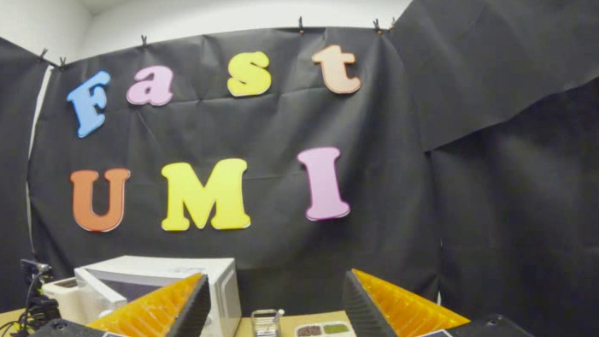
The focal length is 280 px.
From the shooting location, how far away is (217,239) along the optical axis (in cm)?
97.2

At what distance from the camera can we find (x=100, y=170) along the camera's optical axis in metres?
0.96

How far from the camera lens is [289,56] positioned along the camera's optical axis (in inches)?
45.15

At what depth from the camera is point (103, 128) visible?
1.00 meters

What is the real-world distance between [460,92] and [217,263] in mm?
1037

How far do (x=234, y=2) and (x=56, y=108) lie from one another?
1.37 meters

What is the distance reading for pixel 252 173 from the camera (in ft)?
3.37

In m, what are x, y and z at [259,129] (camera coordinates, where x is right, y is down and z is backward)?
(-0.156, -0.174, -1.066)

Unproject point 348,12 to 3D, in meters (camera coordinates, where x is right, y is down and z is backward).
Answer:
(0.350, -1.133, -1.493)

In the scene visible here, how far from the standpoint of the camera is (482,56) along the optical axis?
2.193 ft

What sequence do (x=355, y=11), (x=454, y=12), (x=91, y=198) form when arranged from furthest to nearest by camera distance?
(x=355, y=11) > (x=91, y=198) > (x=454, y=12)

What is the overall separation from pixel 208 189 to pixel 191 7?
156.0 centimetres

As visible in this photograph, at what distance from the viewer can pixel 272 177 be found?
1.02m

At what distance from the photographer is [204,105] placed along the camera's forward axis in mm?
1063

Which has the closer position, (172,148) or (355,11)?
(172,148)

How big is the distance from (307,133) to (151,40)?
110.4 cm

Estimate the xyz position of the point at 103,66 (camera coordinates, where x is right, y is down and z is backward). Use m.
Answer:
(-0.969, -0.599, -1.039)

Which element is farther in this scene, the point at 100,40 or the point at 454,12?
the point at 100,40

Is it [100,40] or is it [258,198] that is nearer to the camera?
[258,198]

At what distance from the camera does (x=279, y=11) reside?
1500 millimetres

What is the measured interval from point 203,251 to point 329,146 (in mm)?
658

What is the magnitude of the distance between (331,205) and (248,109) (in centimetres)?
53.7

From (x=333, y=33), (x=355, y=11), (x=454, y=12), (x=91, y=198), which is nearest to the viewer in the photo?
(x=454, y=12)
